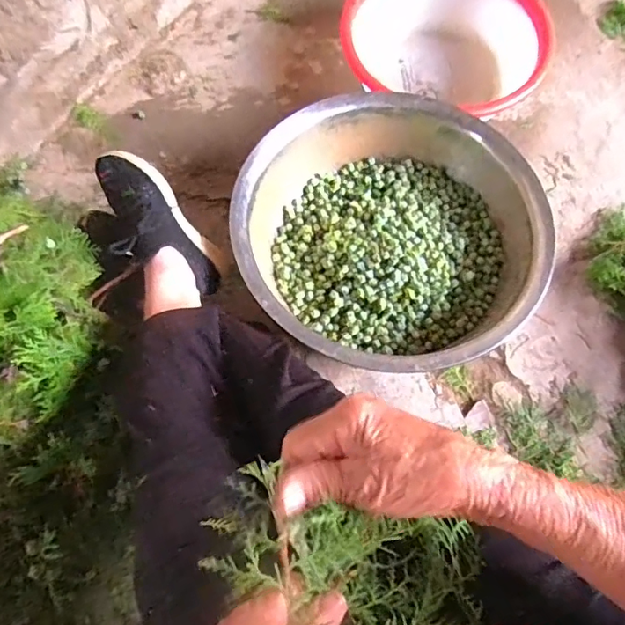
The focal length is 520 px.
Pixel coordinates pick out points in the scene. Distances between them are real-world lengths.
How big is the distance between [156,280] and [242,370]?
0.589 feet

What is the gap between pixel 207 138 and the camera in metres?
0.951

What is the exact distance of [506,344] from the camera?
82.1cm

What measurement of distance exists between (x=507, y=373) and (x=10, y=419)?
69.1 centimetres

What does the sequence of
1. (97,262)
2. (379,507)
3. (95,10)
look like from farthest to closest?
(95,10)
(97,262)
(379,507)

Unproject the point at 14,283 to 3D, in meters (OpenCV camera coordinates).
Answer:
(-0.362, -0.036, 0.630)

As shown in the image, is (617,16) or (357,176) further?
(617,16)

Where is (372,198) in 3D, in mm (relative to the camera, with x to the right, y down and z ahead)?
(100, -189, 860)

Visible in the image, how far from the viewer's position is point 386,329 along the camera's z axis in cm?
77.3

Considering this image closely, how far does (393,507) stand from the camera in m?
0.270

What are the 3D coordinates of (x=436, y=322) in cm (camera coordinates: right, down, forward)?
(18.4, 1.5, 77.2)

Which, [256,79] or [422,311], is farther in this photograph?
[256,79]

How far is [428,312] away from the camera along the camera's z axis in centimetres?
77.6

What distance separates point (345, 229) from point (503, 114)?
443mm

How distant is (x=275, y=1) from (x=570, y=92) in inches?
24.36

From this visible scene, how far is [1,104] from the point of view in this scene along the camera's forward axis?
0.854 m

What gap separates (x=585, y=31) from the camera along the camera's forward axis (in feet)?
3.403

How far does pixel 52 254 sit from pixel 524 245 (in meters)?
0.670

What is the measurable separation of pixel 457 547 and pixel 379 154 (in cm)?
72.9

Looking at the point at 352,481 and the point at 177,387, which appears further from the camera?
the point at 177,387

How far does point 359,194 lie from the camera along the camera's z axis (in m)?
0.866

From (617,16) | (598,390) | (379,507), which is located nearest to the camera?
(379,507)

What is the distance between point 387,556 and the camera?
33.0 cm
